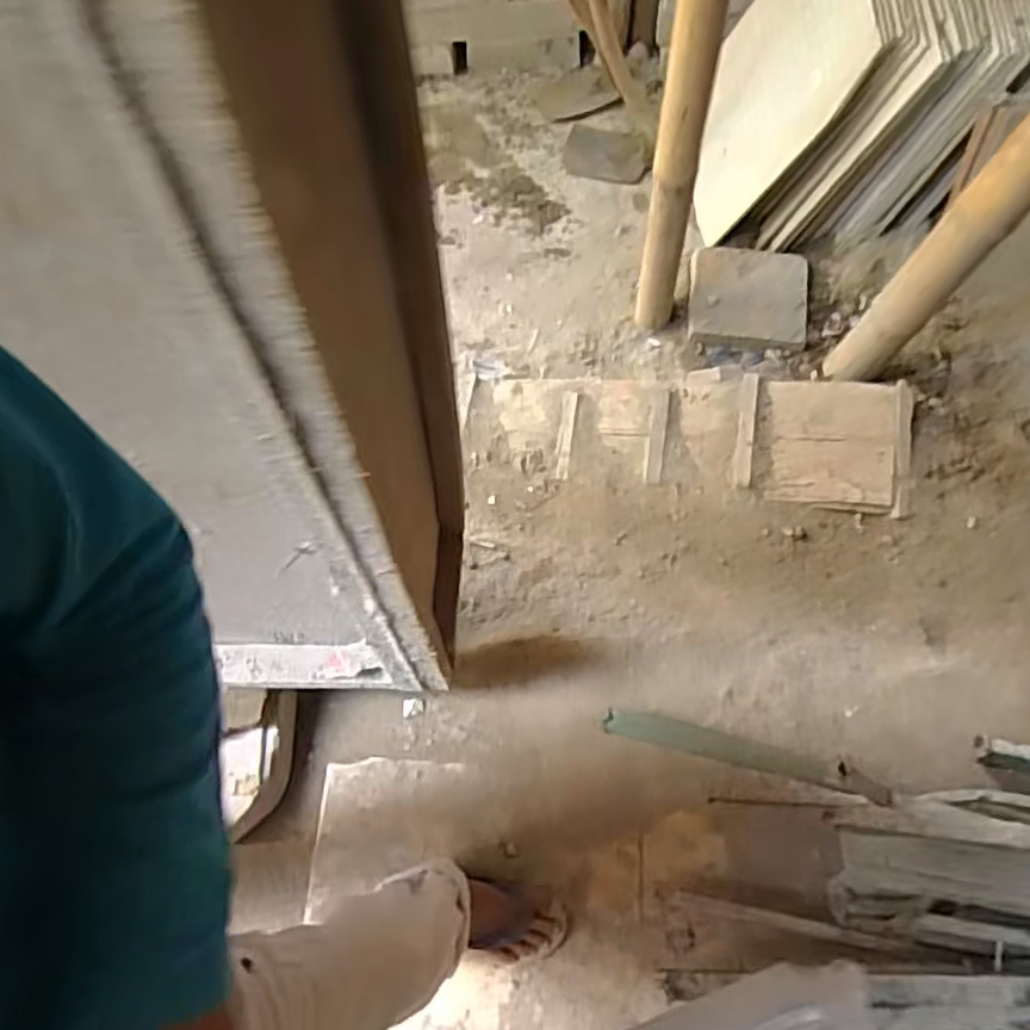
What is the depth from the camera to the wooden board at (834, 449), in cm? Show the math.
Edges: (734, 449), (911, 449)
Real size parallel to the image plane ≈ 37.3 cm
Size in the image = 911 - 734 = 177 px
Focal length ≈ 800 px
Distance from the camera = focal length · real size / size in the image = 800 · 37.3 / 177 = 168.6 cm
